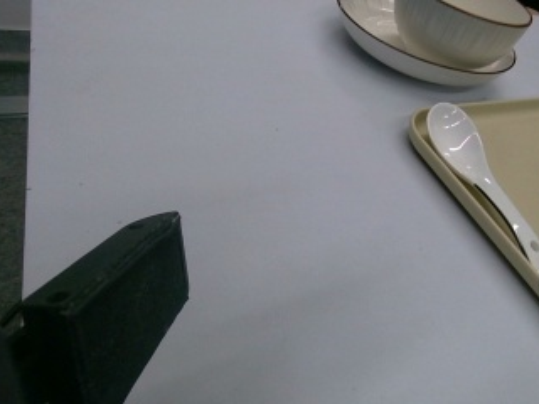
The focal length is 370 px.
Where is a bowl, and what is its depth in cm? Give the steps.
Position in the image: (462, 31)
Opposite edges: (400, 34), (522, 34)
Apparent span = 522 − 400 = 122 px
Actual span ≈ 9.6 cm
Depth = focal length × actual span / apparent span = 370 × 9.6 / 122 = 29.1 cm
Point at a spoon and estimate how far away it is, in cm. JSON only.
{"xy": [455, 137], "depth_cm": 24.8}
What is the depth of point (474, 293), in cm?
18.1
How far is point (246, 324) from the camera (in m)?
0.144
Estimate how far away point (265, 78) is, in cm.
27.6
